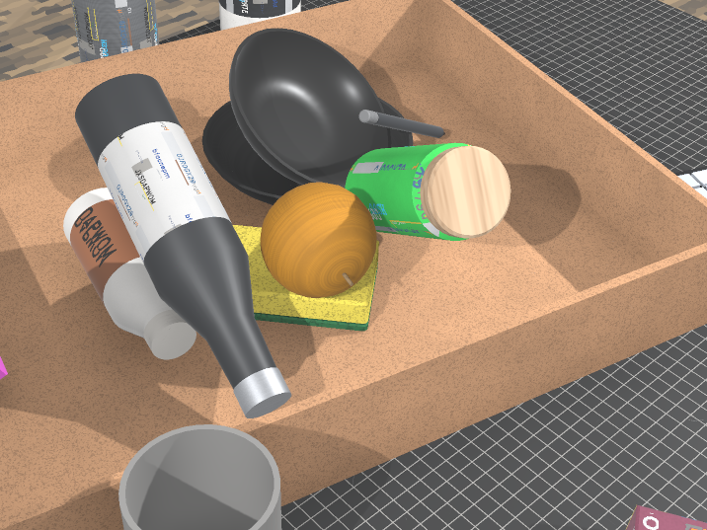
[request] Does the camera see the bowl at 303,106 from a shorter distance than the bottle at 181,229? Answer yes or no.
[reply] No
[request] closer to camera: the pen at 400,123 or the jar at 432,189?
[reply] Between the pen at 400,123 and the jar at 432,189, the one that comes first in depth is the jar.
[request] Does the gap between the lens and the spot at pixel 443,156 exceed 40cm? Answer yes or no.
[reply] Yes
